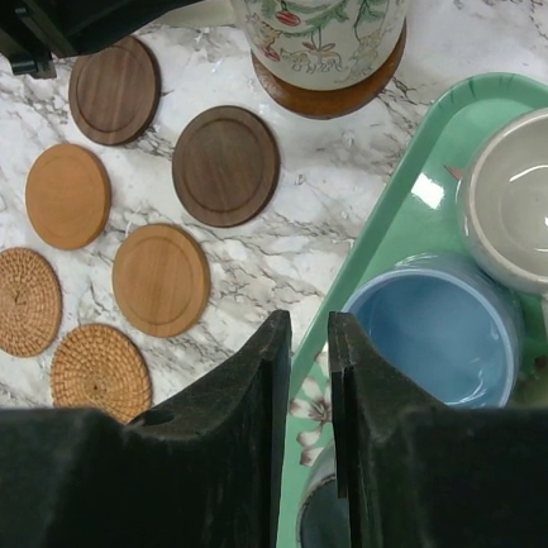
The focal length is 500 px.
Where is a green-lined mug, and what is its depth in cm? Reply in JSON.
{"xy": [320, 15], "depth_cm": 21.9}
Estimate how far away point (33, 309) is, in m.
0.439
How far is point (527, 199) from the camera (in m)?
0.240
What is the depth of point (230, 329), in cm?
37.9
